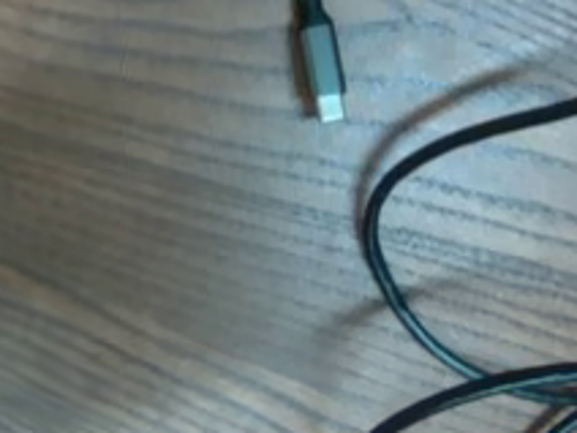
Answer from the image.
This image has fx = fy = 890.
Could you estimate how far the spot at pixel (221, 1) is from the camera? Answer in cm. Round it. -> The spot at pixel (221, 1) sits 28 cm from the camera.
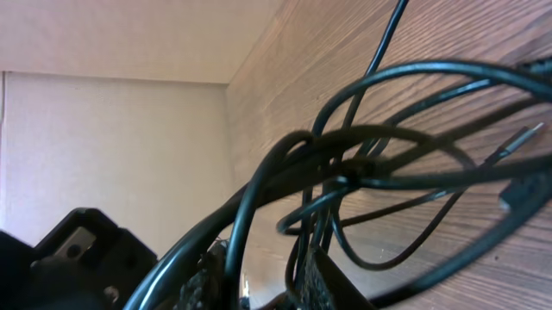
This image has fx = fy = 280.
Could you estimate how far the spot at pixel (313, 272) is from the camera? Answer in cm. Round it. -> The spot at pixel (313, 272) sits 8 cm from the camera.
